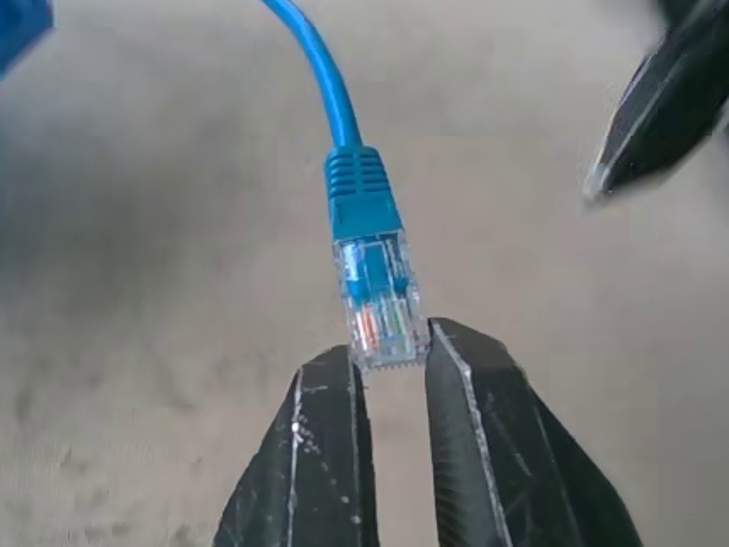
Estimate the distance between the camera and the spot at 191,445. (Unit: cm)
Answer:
15.5
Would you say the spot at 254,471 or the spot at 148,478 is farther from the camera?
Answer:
spot at 148,478
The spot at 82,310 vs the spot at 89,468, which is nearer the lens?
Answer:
spot at 89,468
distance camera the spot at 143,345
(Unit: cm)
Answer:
17.4
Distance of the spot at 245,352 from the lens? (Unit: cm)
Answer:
18.1
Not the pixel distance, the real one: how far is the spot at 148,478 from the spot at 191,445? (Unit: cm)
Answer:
1.3
